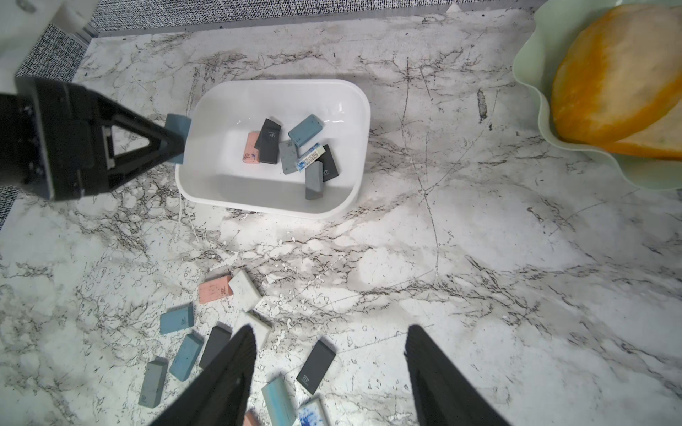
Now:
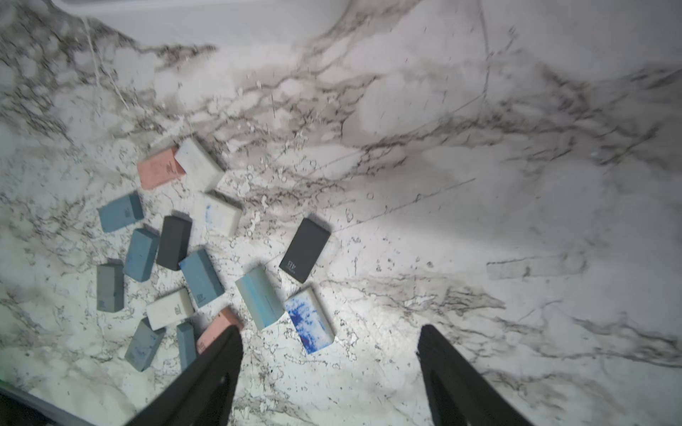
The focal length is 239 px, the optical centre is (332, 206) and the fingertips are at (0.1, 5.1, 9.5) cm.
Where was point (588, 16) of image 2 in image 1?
[491, 231]
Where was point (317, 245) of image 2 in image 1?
[325, 364]
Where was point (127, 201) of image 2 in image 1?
[185, 311]
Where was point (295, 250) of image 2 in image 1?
[309, 367]
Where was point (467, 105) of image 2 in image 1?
[426, 274]
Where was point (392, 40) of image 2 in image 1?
[380, 226]
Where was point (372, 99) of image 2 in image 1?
[367, 260]
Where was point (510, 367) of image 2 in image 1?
out of view
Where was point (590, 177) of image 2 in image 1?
[504, 332]
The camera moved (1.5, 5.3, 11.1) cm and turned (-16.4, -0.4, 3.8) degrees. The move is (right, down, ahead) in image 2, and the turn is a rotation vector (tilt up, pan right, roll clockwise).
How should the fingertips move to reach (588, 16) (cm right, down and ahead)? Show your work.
Same point in image 1: (491, 231)
Lens distortion: small, but non-square pixels can throw off triangulation
Depth by eye ≈ 15.7 cm
Right of the camera ≈ 16.9 cm
Down from the camera ≈ -11.7 cm
Offset = (right, down, depth) − fingertips = (16.9, -11.7, 15.7) − (0.1, 5.1, 9.5) = (16.8, -16.8, 6.2) cm
Between the fingers? no
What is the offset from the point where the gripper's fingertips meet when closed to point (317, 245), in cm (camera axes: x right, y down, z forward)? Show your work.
Same point in image 1: (325, 364)
Lens distortion: small, but non-square pixels can throw off triangulation
Depth by eye ≈ 19.6 cm
Right of the camera ≈ -1.2 cm
Down from the camera ≈ 3.0 cm
Offset = (right, down, depth) − fingertips = (-1.2, 3.0, 19.6) − (0.1, 5.1, 9.5) = (-1.3, -2.1, 10.1) cm
Between the fingers? no
